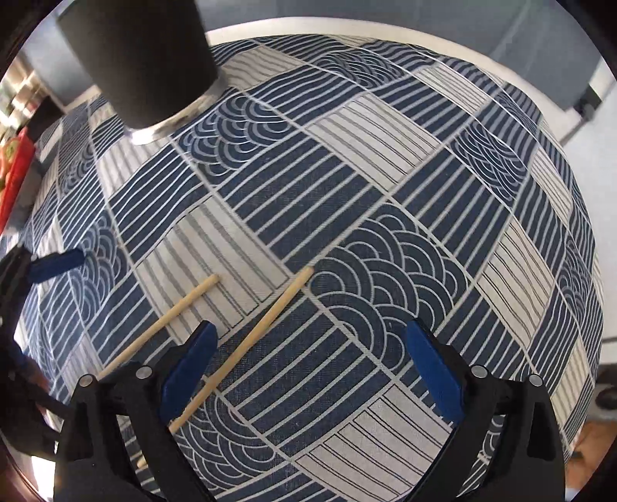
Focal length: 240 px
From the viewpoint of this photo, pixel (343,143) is 144 millimeters away.
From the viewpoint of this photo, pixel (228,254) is 125 millimeters away.
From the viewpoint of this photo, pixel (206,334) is 97 millimeters away.
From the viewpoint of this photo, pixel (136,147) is 154 millimeters away.
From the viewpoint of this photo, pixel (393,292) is 118 millimeters away.
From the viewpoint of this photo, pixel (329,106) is 155 millimeters away.
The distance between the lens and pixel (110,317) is 116 millimeters.
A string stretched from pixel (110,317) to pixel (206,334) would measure 90 millimeters.
